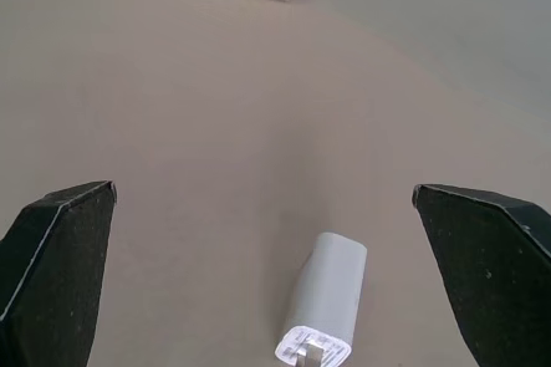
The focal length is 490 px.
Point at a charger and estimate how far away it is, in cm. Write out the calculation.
Location: (321, 302)
Edges: (290, 306), (355, 326)
Apparent span = √((355 - 290)² + (326 - 306)²) = 68 px
Real span ≈ 2.9 cm
Depth = focal length × real span / apparent span = 490 × 2.9 / 68 = 20.9 cm
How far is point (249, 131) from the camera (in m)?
0.299
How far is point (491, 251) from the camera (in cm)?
7.6
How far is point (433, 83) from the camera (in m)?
0.363
